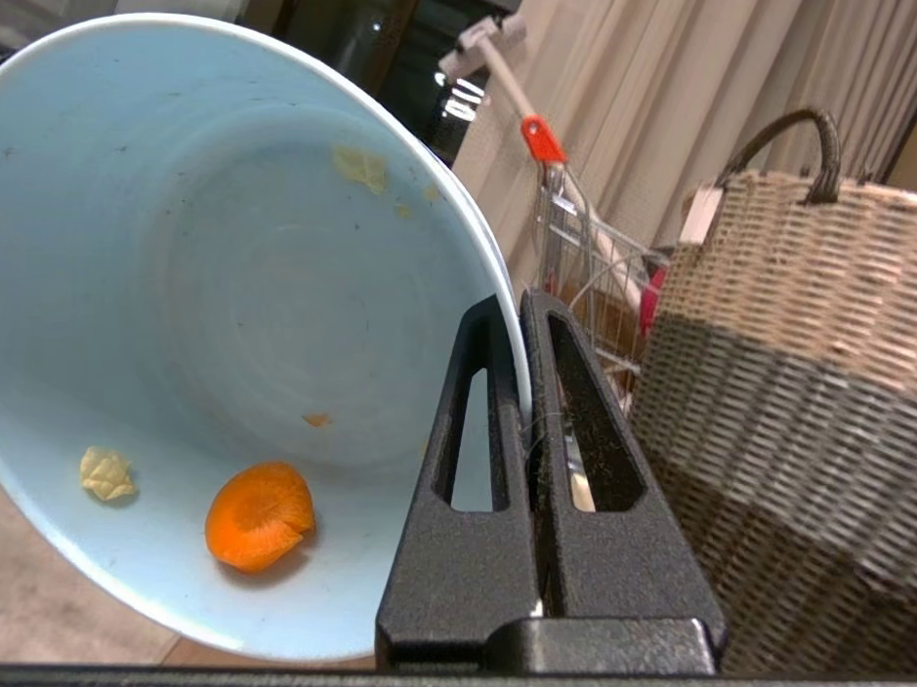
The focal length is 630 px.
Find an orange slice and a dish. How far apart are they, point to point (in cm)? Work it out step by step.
Orange slice: pixel (261, 513), depth: about 14.9 cm
Dish: pixel (181, 278), depth: about 16.2 cm
Offset in the image plane: about 6.2 cm
Depth offset = 16.2 - 14.9 = 1.3 cm
Total distance = sqrt(offset in the image plane^2 + depth offset^2) = sqrt(6.2^2 + 1.3^2) = 6.3 cm
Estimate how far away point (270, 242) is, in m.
0.159
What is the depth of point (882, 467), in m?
0.452
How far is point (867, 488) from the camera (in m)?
0.456
